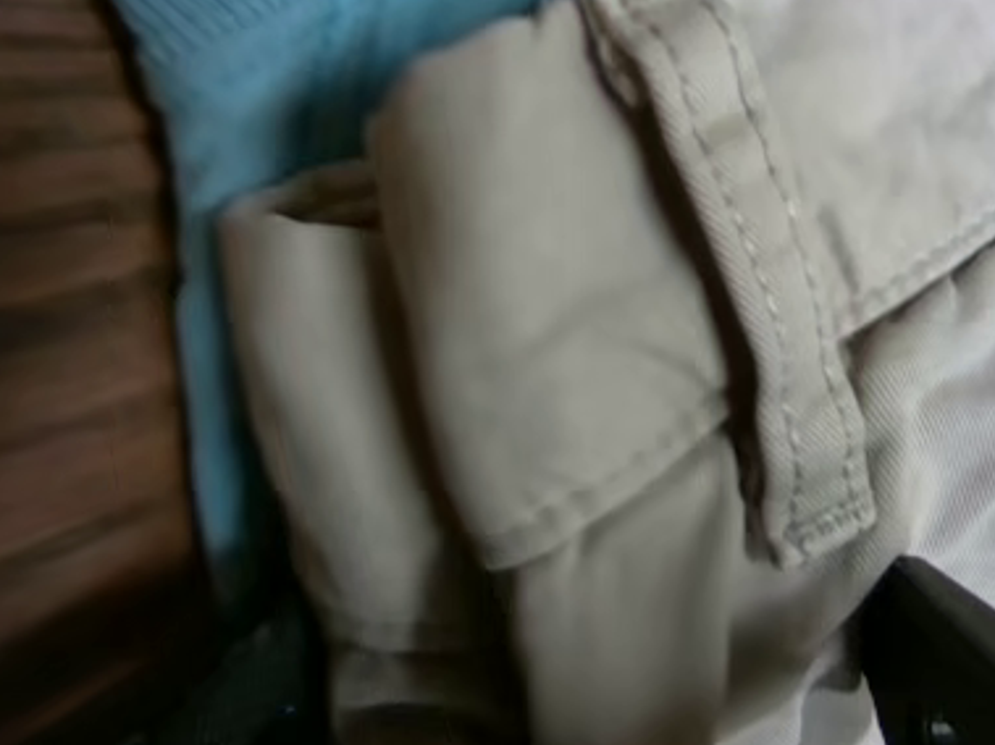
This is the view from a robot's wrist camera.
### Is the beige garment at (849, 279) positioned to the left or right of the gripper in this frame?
right

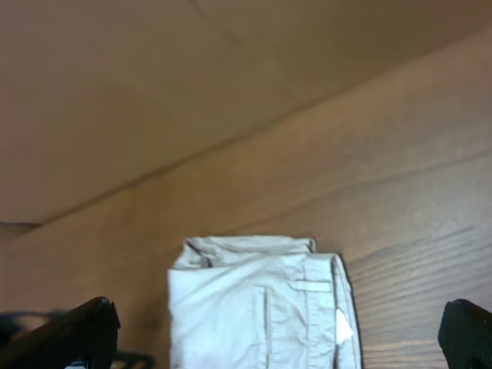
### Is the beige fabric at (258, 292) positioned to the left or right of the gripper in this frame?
left

